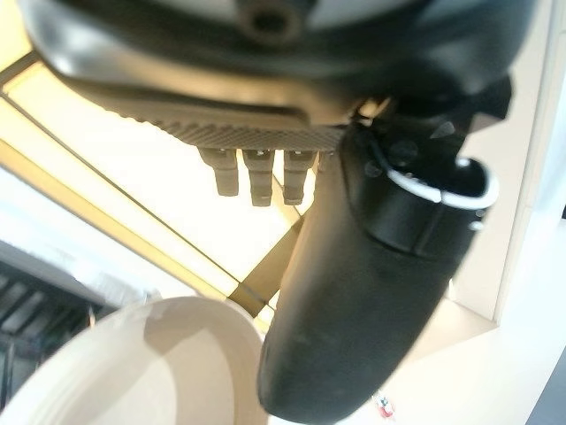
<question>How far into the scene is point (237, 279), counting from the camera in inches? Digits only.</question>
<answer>28.5</answer>
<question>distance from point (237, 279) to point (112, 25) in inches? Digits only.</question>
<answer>28.2</answer>
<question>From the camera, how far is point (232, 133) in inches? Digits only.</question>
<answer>2.8</answer>
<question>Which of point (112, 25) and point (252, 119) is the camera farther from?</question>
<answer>point (252, 119)</answer>
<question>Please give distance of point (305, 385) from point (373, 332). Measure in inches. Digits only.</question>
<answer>1.2</answer>
